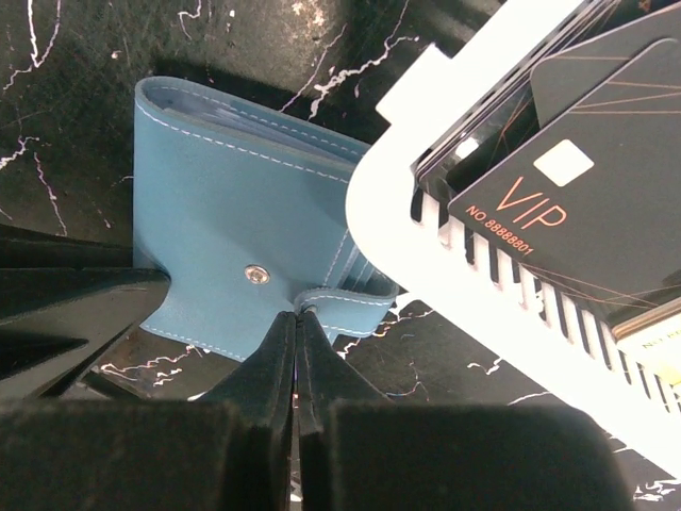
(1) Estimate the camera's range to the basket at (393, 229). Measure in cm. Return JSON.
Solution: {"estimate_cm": 10.3}
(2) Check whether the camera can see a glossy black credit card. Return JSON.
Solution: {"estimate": true}
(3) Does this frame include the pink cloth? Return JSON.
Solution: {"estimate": false}
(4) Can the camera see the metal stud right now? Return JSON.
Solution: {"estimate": true}
